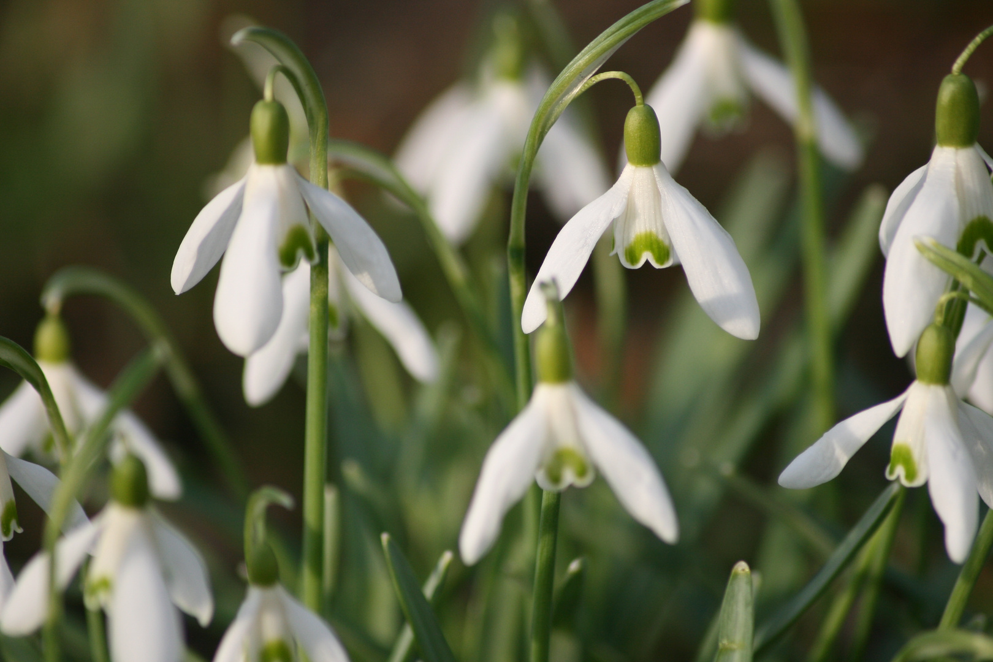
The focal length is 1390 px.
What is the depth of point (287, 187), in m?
0.15
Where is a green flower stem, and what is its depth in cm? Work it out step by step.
Position in the image: (319, 309)
Endpoints: (283, 35), (319, 610)
Span in pixels = sqrt((319 - 283)^2 + (610 - 35)^2) = 576 px
True span ≈ 6.3 cm
Distance from the camera = focal length * true span / span in pixels = 1390 * 6.3 / 576 = 15.2 cm
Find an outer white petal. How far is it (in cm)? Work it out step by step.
Position in the image: (909, 262)
Endpoints: (897, 353), (946, 147)
Span in pixels = sqrt((946 - 897)^2 + (353 - 147)^2) = 212 px
True span ≈ 2.2 cm
Distance from the camera = focal length * true span / span in pixels = 1390 * 2.2 / 212 = 14.4 cm
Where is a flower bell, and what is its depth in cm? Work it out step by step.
Position in the image: (562, 450)
Endpoints: (472, 563), (554, 287)
Span in pixels = sqrt((554 - 472)^2 + (563 - 287)^2) = 288 px
True span ≈ 2.7 cm
Distance from the camera = focal length * true span / span in pixels = 1390 * 2.7 / 288 = 13.0 cm
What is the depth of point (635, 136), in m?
0.15
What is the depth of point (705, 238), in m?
0.14
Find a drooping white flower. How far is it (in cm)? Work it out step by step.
Position in the image: (271, 238)
Endpoints: (216, 325), (309, 182)
Span in pixels = sqrt((309 - 216)^2 + (325 - 182)^2) = 171 px
True span ≈ 1.8 cm
Distance from the camera = focal length * true span / span in pixels = 1390 * 1.8 / 171 = 14.6 cm
